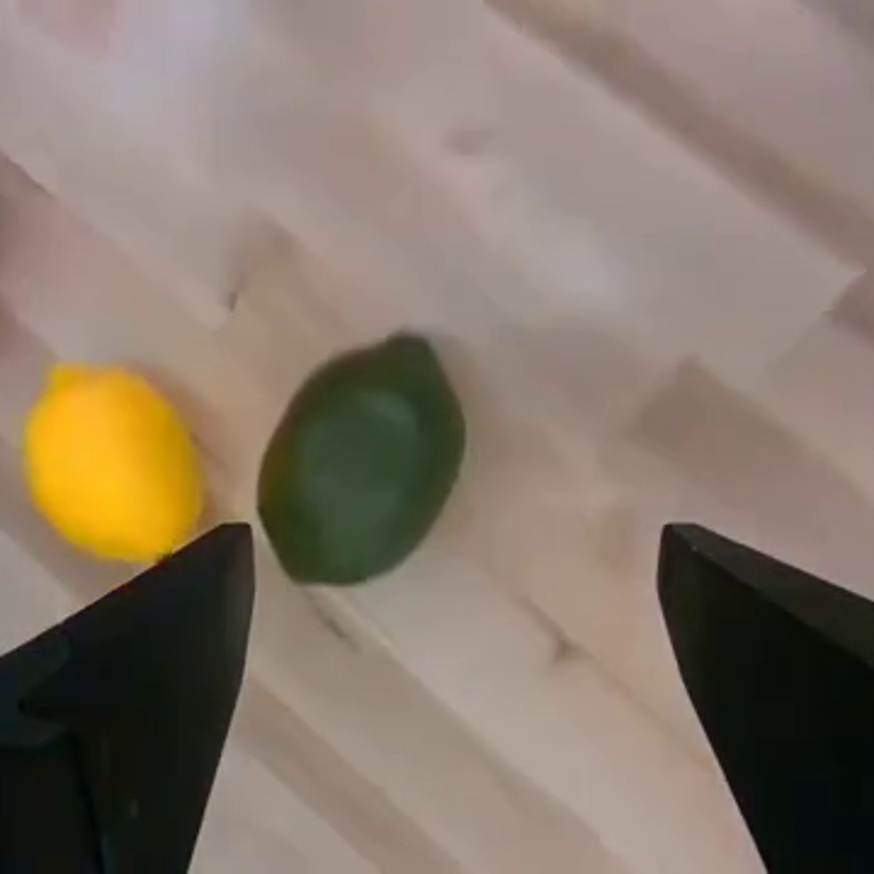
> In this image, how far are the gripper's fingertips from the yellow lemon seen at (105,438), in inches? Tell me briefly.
Straight-line range from the fingertips to the yellow lemon seen at (105,438): 6.4 in.
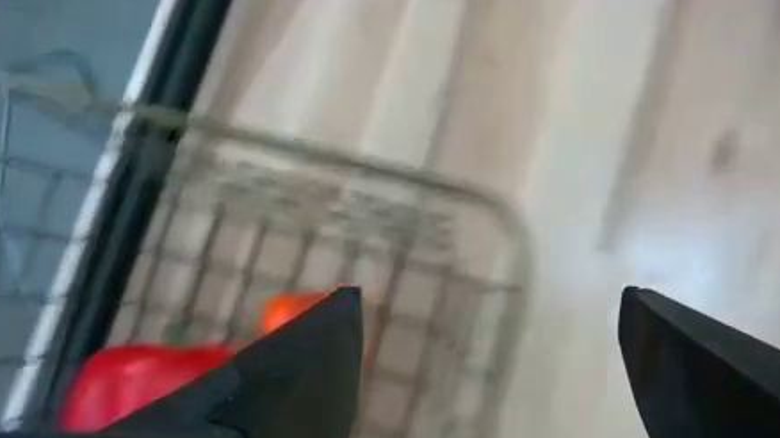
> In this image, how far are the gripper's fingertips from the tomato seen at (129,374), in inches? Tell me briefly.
Straight-line range from the fingertips to the tomato seen at (129,374): 7.6 in.
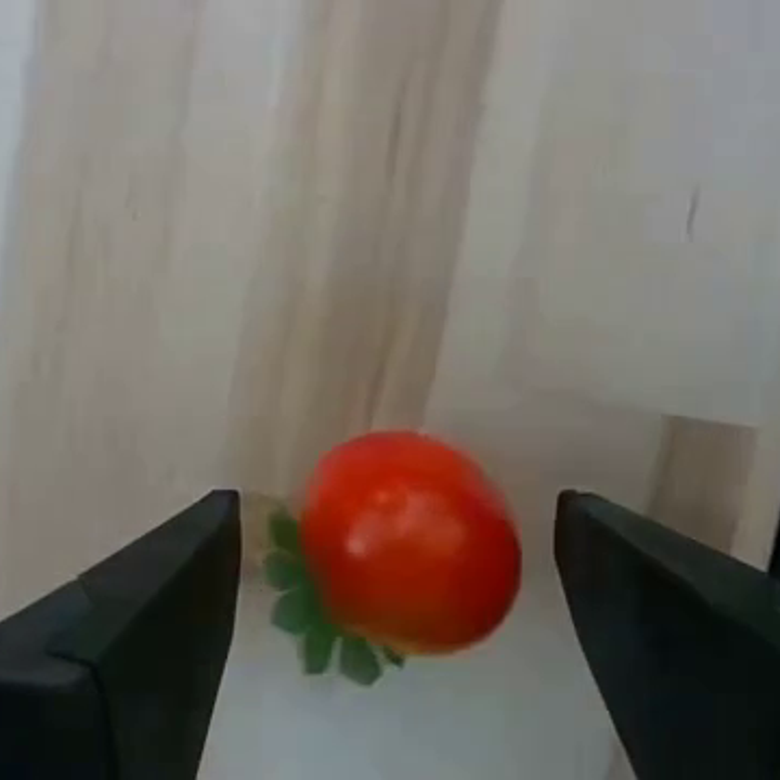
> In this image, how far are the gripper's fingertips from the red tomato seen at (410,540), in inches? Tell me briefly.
Straight-line range from the fingertips to the red tomato seen at (410,540): 0.7 in.
